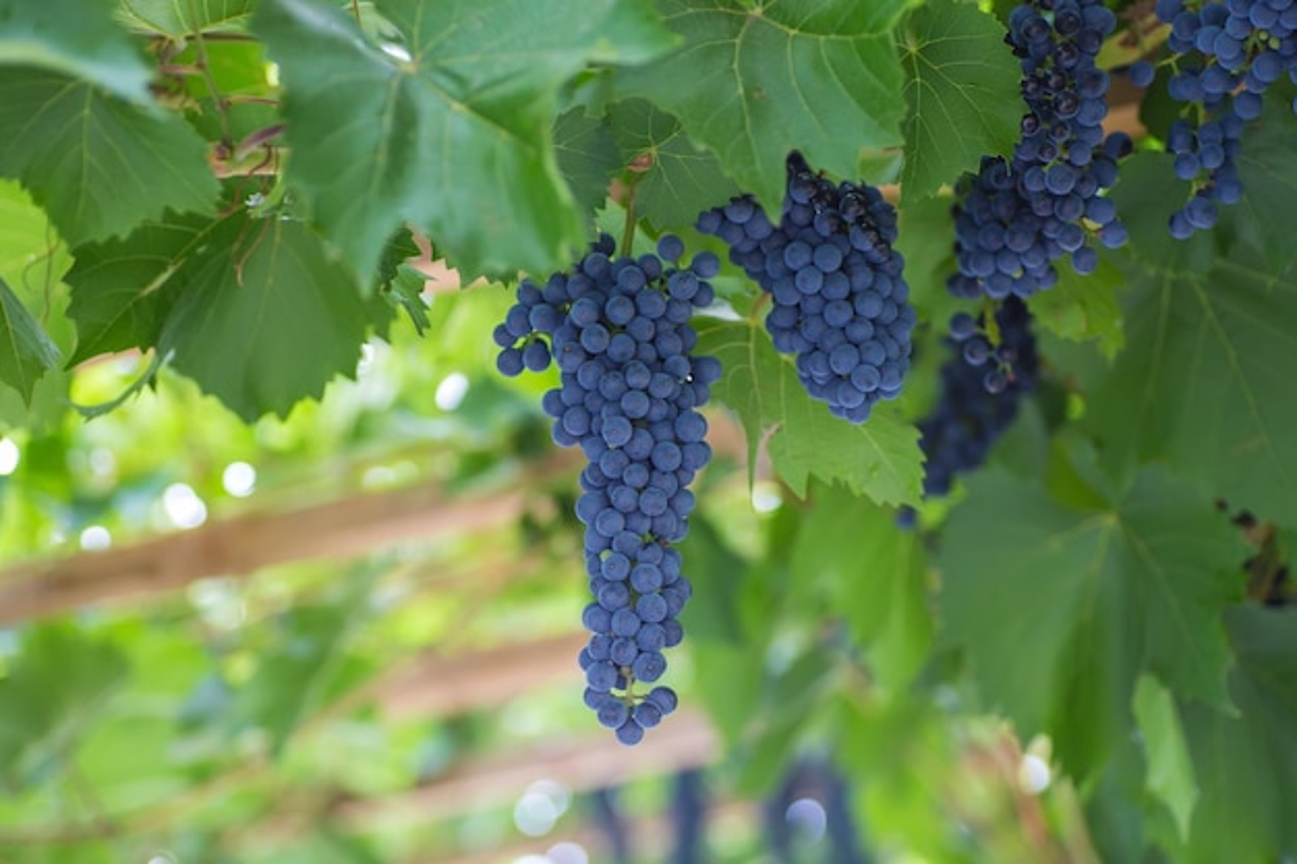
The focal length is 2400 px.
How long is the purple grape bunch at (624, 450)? 21.4 cm
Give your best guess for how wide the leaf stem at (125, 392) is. 0.4 cm
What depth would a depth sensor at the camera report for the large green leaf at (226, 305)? 112.4 cm
